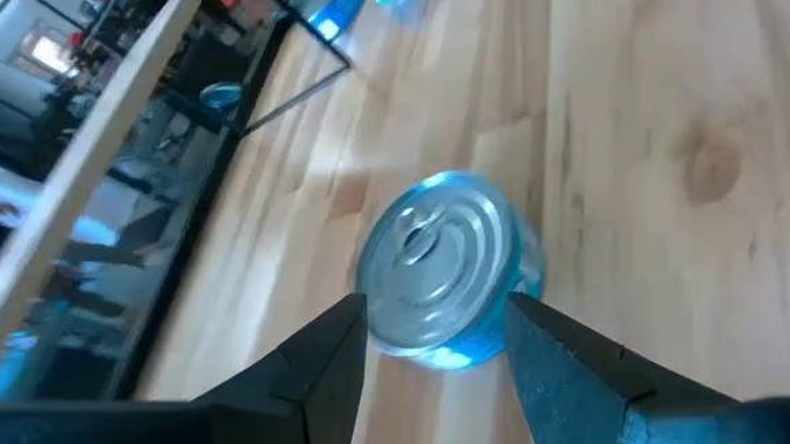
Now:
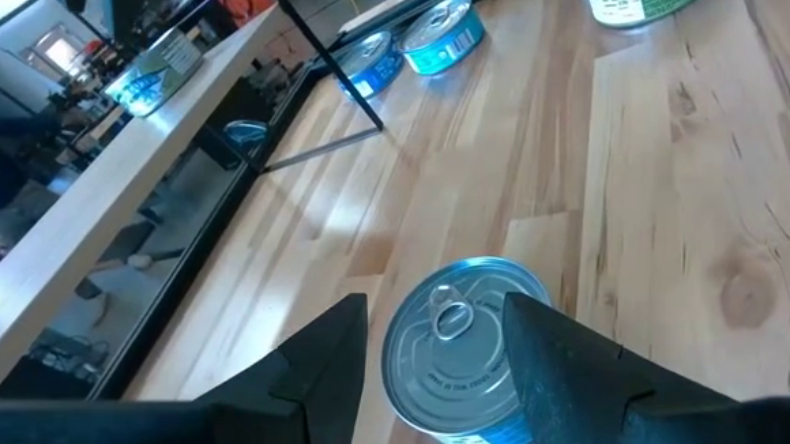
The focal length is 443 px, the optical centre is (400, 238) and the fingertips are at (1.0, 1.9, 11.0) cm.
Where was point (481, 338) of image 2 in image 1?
[444, 255]
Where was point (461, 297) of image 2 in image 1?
[424, 220]
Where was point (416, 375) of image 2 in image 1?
[387, 300]
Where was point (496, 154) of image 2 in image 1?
[460, 68]
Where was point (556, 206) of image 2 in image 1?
[520, 111]
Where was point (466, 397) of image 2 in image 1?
[432, 314]
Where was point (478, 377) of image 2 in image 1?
[443, 293]
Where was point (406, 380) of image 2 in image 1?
[377, 308]
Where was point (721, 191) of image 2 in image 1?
[684, 62]
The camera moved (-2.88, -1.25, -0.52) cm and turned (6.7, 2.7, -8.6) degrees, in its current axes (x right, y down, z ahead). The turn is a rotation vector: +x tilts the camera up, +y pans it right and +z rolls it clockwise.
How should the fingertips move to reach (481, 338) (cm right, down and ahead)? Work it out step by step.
Match in image 1: (444, 255)
Lens distortion: small
With the camera's turn undone = (444, 255) rotated by (-6.7, -2.7, 8.6) degrees = (416, 312)
Disparity in x = 416 - 481 = -65 px
Pixels from centre = 416 - 400 = 16 px
Depth = (focal length × move right - pixels from centre × move ahead) / disparity = (443 × (-2.88) - 16 × (-0.52)) / (-65) = (-1275.84 - (-8.32)) / (-65) = -1267.52 / (-65) = 19.5 cm
Right of the camera = (x - centre x) × depth / focal length = (481 - 400) × 19.5 / 443 = 3.6 cm
Down from the camera = (y - centre y) × depth / focal length = (338 - 238) × 19.5 / 443 = 4.4 cm
Offset = (right, down, depth) - fingertips = (3.6, 4.4, 19.5) - (1.0, 1.9, 11.0) = (2.6, 2.5, 8.5) cm
Would closing now pinch that exact spot? no
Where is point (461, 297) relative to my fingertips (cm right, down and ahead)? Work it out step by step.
Match in image 1: (424, 220)
Lens distortion: small
With the camera's turn undone = (424, 220) rotated by (-6.7, -2.7, 8.6) degrees = (402, 274)
Disparity in x = 402 - 461 = -59 px
Pixels from centre = 402 - 400 = 2 px
Depth = (focal length × move right - pixels from centre × move ahead) / disparity = (443 × (-2.88) - 2 × (-0.52)) / (-59) = (-1275.84 - (-1.04)) / (-59) = -1274.8 / (-59) = 21.6 cm
Right of the camera = (x - centre x) × depth / focal length = (461 - 400) × 21.6 / 443 = 3.0 cm
Down from the camera = (y - centre y) × depth / focal length = (297 - 238) × 21.6 / 443 = 2.9 cm
Offset = (right, down, depth) - fingertips = (3.0, 2.9, 21.6) - (1.0, 1.9, 11.0) = (2.0, 1.0, 10.6) cm
Would closing now pinch that exact spot? no
